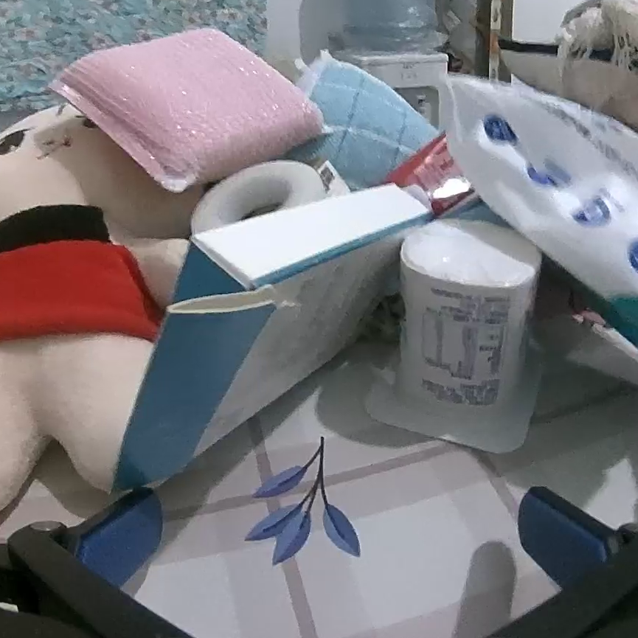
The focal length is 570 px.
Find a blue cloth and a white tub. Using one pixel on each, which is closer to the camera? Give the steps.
Blue cloth: at (373, 120), depth ≈ 25.3 cm
White tub: at (465, 319), depth ≈ 16.2 cm
Depths: 16.2 < 25.3
Answer: white tub
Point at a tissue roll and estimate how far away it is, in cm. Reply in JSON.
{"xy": [262, 194], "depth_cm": 19.4}
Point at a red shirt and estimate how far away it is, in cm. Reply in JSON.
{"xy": [41, 319], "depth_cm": 15.8}
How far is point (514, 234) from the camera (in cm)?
17.5
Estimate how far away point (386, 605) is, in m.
0.141
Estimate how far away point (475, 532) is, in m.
0.157
